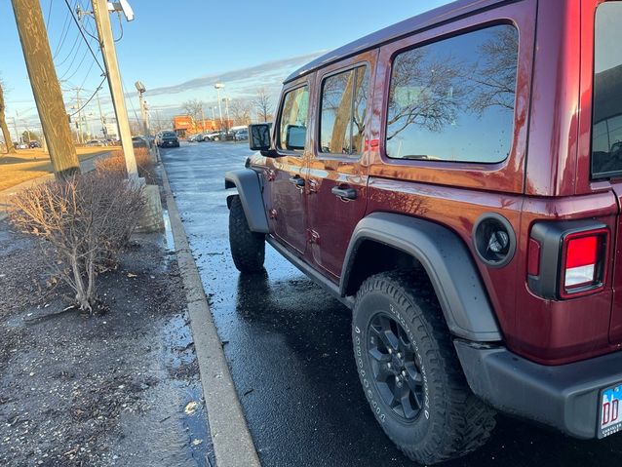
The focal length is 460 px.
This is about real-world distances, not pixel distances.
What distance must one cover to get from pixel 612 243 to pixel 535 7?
849mm

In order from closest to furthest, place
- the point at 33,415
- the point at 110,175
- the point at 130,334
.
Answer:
the point at 33,415 → the point at 130,334 → the point at 110,175

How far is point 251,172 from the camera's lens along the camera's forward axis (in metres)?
4.59

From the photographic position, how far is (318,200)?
10.1 ft

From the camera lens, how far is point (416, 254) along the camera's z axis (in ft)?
6.43

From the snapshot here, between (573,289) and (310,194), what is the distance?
6.29 feet

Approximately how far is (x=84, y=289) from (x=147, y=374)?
1.56 m

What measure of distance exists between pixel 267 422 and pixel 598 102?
2.27 metres

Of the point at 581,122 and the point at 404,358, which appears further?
the point at 404,358

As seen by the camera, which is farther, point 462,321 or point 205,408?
point 205,408

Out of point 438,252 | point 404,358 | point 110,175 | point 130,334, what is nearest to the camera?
point 438,252

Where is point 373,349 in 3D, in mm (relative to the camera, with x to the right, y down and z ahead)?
(338, 624, 2467)

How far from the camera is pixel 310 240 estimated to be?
3.32 metres

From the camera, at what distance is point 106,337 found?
366 centimetres

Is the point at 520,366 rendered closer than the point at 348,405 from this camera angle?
Yes

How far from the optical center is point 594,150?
1.55 metres

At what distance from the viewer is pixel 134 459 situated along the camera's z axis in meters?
2.36

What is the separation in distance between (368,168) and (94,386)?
2262 mm

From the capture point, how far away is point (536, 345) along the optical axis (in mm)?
1626

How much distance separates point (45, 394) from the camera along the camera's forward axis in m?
2.93

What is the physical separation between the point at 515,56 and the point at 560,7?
208 millimetres

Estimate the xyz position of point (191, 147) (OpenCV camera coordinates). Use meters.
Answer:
(-11.94, -8.58, 45.87)

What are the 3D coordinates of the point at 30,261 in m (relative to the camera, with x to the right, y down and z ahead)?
(-3.45, 0.35, 5.64)
